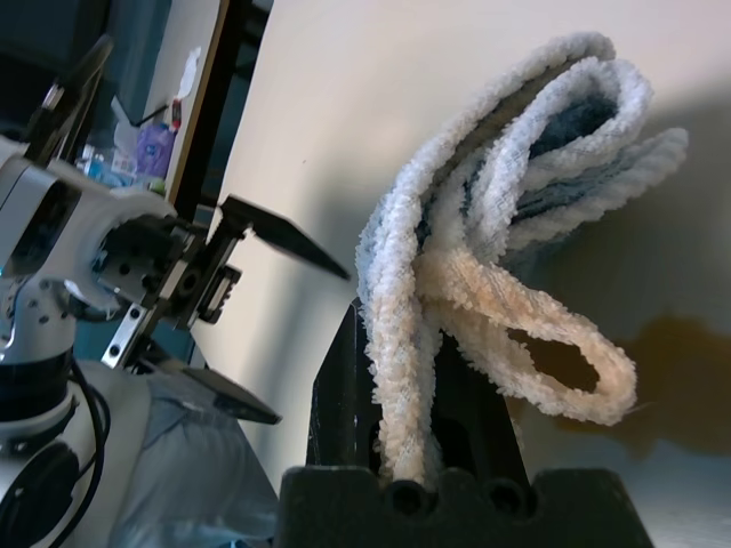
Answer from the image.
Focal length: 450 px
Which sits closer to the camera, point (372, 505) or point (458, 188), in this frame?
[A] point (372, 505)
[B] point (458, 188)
A
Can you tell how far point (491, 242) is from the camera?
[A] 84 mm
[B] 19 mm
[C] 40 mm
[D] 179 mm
A
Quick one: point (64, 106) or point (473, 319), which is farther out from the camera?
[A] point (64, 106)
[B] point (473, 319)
A
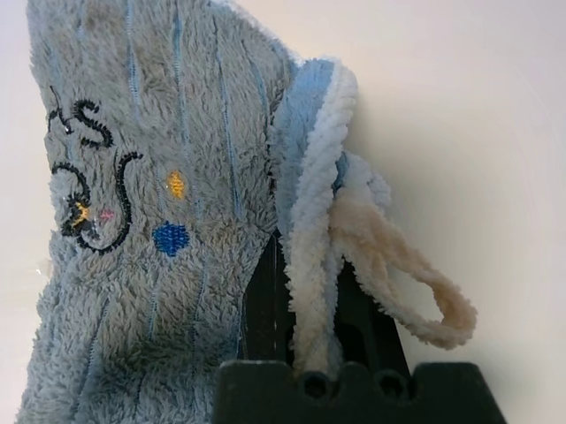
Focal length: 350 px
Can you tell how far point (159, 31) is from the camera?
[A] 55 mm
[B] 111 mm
B
